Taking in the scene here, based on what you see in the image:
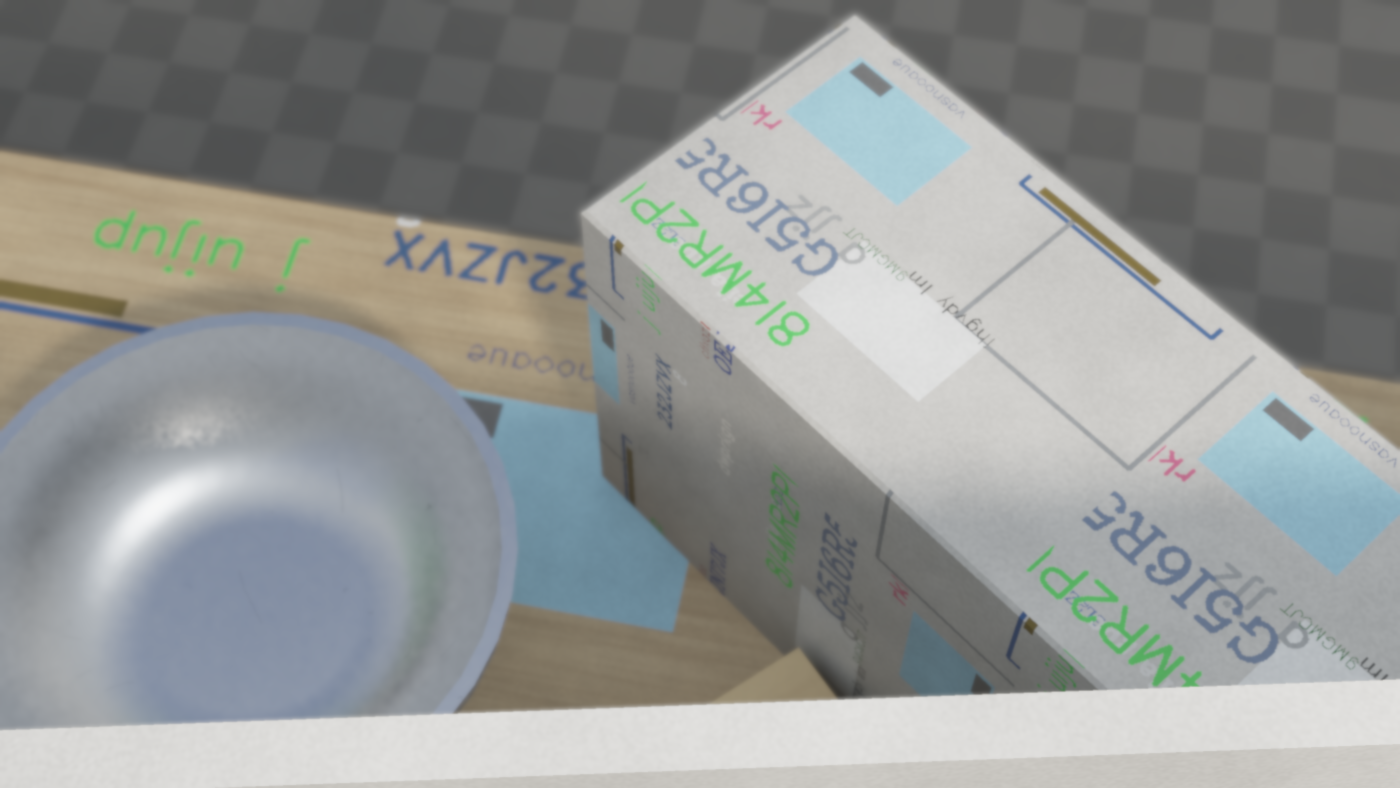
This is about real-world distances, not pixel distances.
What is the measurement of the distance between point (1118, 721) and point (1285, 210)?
1.323m

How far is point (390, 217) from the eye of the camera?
458mm

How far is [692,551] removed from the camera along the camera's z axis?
0.407 m

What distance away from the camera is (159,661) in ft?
1.306

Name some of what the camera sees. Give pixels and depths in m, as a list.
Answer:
- bowl (248, 533): 0.413 m

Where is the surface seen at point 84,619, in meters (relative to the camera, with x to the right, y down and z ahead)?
(-0.123, 0.045, 0.400)

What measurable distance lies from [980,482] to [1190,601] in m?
0.037

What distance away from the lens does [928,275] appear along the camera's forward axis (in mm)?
335

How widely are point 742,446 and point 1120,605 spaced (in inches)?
3.00

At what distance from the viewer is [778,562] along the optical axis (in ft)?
1.219

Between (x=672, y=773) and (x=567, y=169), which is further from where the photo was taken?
(x=567, y=169)

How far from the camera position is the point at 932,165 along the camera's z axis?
1.136 feet

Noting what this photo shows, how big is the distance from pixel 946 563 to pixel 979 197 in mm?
68

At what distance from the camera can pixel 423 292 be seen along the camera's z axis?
17.63 inches

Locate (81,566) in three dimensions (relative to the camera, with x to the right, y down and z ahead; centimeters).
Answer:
(-12.5, 3.5, 40.5)

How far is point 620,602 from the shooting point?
0.409 m

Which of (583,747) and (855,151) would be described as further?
(855,151)

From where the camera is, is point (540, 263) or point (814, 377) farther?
point (540, 263)
